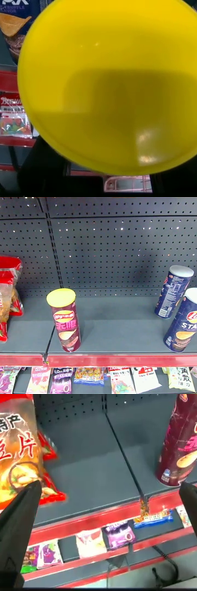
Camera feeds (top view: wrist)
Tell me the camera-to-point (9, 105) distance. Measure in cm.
66.8cm
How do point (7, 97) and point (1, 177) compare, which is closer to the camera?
point (7, 97)
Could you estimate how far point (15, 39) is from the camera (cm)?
24.0cm
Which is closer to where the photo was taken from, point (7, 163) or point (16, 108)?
point (16, 108)
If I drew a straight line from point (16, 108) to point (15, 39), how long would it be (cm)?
48.6cm
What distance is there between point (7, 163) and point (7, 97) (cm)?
49.2cm
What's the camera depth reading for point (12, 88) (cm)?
31.2cm
